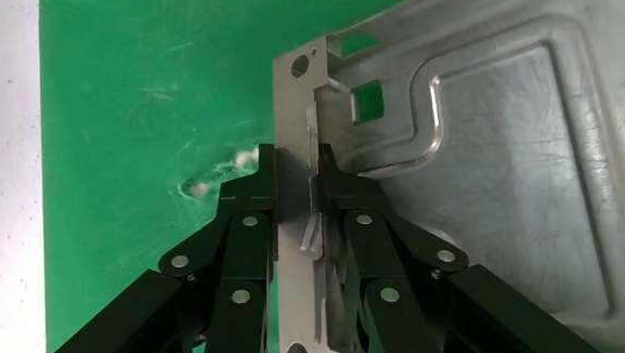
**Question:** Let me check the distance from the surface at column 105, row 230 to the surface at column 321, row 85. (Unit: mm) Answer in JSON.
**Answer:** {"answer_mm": 118}

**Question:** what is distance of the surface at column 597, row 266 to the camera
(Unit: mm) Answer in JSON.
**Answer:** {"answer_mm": 150}

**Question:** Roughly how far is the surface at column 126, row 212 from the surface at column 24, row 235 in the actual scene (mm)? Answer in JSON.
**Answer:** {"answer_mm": 212}

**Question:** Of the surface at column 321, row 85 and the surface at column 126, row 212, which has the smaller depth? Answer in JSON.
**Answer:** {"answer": "surface at column 321, row 85"}

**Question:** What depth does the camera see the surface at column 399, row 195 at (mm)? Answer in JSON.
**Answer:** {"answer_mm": 173}

